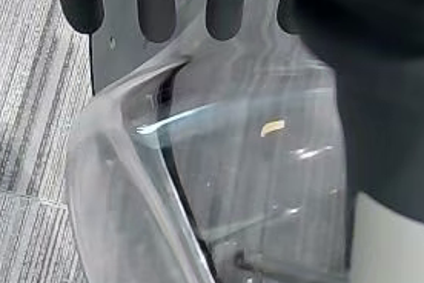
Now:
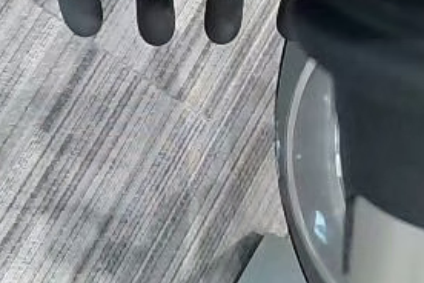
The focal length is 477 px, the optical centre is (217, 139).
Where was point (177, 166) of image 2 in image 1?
[50, 270]
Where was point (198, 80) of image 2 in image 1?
[47, 168]
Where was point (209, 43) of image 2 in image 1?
[48, 126]
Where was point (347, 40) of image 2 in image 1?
on the gripper
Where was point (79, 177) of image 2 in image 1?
out of view
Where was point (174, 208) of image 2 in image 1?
out of view
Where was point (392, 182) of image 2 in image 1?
on the gripper
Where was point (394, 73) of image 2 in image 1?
on the gripper
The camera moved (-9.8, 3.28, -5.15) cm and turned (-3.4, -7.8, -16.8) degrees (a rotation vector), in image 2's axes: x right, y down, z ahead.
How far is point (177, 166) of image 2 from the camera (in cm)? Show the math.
In image 1: (50, 270)
Lens distortion: small
Without the rotation = (50, 270) rotated by (3.4, 7.8, 16.8) degrees = (96, 194)
Disparity in x = 96 - 177 = -81 px
Pixels from centre = 96 - 217 = -121 px
Depth = (focal length · move right - pixels from centre · move ahead) / disparity = (477 · (-9.8) - (-121) · (-5.15)) / (-81) = (-4674.6 - 623.15) / (-81) = -5297.75 / (-81) = 65.4 cm
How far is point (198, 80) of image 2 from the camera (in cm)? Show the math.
In image 1: (47, 168)
Lens distortion: small
Without the rotation = (47, 168) rotated by (3.4, 7.8, 16.8) degrees = (119, 100)
Disparity in x = 119 - 198 = -79 px
Pixels from centre = 119 - 217 = -98 px
Depth = (focal length · move right - pixels from centre · move ahead) / disparity = (477 · (-9.8) - (-98) · (-5.15)) / (-79) = (-4674.6 - 504.7) / (-79) = -5179.3 / (-79) = 65.6 cm
